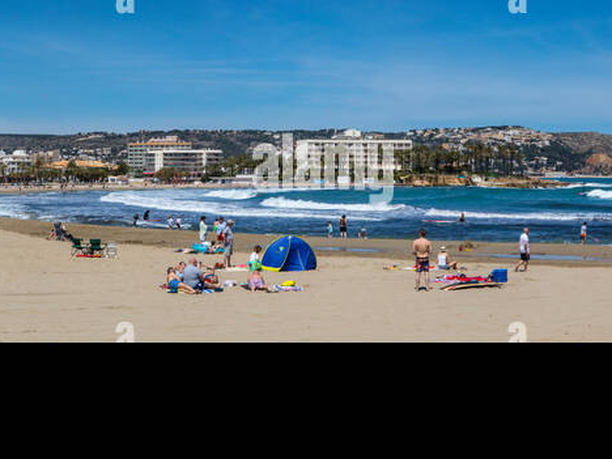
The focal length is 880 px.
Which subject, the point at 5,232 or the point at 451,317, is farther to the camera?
the point at 5,232

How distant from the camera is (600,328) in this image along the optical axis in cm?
1042

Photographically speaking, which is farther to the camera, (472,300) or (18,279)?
(18,279)

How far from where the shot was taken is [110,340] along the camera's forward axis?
9.15 meters

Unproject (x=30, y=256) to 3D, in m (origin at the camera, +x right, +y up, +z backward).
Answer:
(-6.84, -0.68, -21.97)

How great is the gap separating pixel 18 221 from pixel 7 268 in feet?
83.4

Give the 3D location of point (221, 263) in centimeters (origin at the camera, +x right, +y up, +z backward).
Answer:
(-182, -73, -1901)

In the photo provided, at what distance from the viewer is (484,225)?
139 ft

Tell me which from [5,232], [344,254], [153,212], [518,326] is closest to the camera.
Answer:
[518,326]

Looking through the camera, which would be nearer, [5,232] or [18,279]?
[18,279]

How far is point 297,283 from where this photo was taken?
51.7ft

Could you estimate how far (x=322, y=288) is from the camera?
49.3 feet

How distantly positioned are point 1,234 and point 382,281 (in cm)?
2017

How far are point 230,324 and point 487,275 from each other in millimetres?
8477

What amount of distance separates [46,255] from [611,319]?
15277mm

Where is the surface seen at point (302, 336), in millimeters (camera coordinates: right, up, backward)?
(-33, -1170, -9573)

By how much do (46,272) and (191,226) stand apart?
920 inches

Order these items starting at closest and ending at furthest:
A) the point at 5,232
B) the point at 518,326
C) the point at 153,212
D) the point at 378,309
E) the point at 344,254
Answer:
the point at 518,326, the point at 378,309, the point at 344,254, the point at 5,232, the point at 153,212

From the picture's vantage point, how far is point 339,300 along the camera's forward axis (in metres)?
13.3

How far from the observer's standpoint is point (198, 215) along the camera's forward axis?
177 ft

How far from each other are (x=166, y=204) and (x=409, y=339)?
211ft

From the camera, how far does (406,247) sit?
27.6 meters

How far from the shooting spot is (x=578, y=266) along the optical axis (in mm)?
20860
